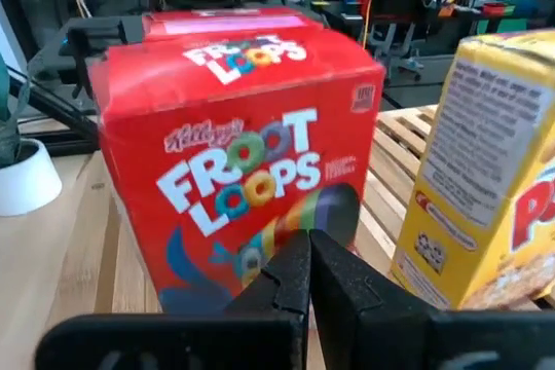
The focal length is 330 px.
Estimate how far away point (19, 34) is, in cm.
274.8
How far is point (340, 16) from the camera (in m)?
2.37
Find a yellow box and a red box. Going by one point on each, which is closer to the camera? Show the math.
Yellow box: at (503, 221), depth ≈ 11.2 cm
Red box: at (235, 138), depth ≈ 8.8 cm
Comparison: 8.8 < 11.2
Closer: red box
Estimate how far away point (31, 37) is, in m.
2.89
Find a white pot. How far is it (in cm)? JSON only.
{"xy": [13, 189], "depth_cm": 45.0}
